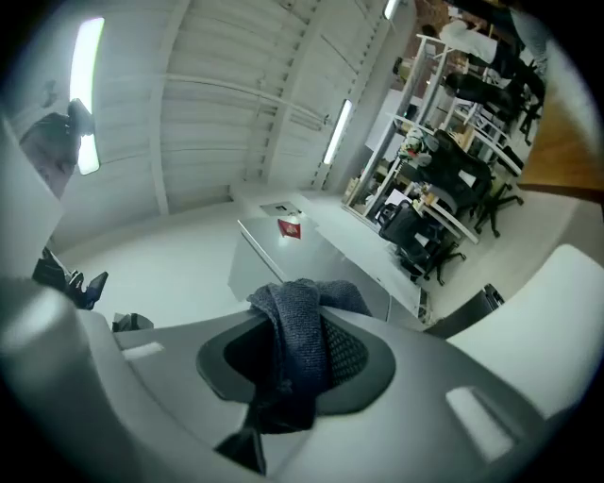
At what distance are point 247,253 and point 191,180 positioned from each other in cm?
134.0

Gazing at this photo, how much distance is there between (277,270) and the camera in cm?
51.3

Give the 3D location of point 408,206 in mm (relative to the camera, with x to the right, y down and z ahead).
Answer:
(1033, -326, 1186)

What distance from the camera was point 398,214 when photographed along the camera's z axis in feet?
3.996

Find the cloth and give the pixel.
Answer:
(300, 341)

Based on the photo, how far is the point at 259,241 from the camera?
571 mm

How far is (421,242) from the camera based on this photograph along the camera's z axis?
1158 millimetres

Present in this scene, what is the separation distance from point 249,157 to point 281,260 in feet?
5.296

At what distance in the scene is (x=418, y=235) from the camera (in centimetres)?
116.8

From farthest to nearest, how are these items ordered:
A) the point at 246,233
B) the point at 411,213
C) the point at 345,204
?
the point at 345,204
the point at 411,213
the point at 246,233

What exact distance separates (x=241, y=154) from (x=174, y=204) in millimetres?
962

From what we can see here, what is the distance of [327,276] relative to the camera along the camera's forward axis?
0.594 m

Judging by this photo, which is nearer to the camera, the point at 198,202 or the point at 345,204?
the point at 198,202

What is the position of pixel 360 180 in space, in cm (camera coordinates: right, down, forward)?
(91.6, -92.6, 205.2)

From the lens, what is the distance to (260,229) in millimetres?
625

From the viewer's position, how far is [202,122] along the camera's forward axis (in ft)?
3.107

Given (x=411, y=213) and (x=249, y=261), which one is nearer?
(x=249, y=261)

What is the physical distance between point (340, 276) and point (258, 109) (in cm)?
184.7
